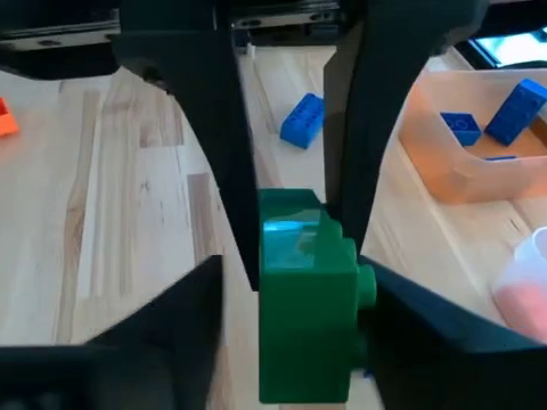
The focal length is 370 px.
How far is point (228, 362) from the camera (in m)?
0.248
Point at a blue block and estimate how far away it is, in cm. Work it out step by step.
Position in the image: (528, 97)
Endpoints: (505, 100), (531, 121)
Span in pixels = √((531 - 505)² + (121 - 100)²) = 33 px
True span ≈ 3.3 cm
Depth = focal length × true span / span in pixels = 370 × 3.3 / 33 = 37.0 cm
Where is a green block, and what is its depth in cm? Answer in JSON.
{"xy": [318, 286], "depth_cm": 7.5}
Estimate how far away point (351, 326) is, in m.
0.078
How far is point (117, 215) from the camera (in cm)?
31.1
